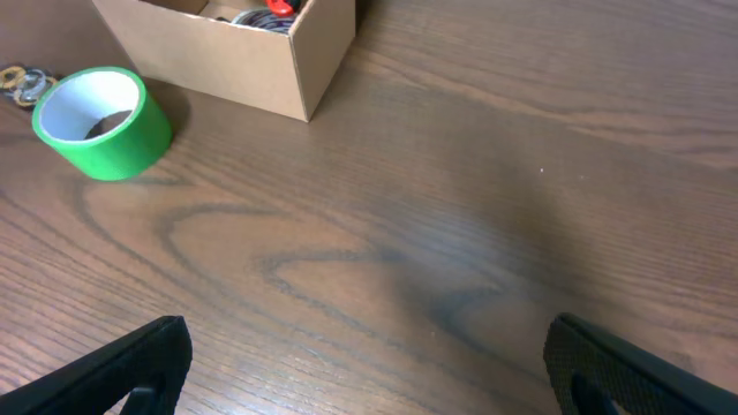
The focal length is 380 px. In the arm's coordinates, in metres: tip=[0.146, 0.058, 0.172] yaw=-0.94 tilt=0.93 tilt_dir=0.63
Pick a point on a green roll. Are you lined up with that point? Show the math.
Green roll: pixel (100, 92)
Going straight down, the gripper lands at: (367, 386)
Offset right in the picture ≈ -0.244 m
Offset up in the picture ≈ 0.239 m
Picture right, in the arm's axes = (cos(yaw), sin(yaw)) = (cos(-0.94), sin(-0.94)) = (0.590, -0.808)
Picture up, in the arm's axes = (-sin(yaw), cos(yaw)) = (0.808, 0.590)
Move = offset right × picture right + offset up × picture up = -0.244 × (0.590, -0.808) + 0.239 × (0.808, 0.590) = (0.049, 0.338) m
New position = tip + move = (0.146, 0.058) + (0.049, 0.338) = (0.195, 0.396) m
Length of the move = √(0.049² + 0.338²) = 0.342 m
Lined up (within 0.02 m)? 0.342 ≥ 0.02, so no
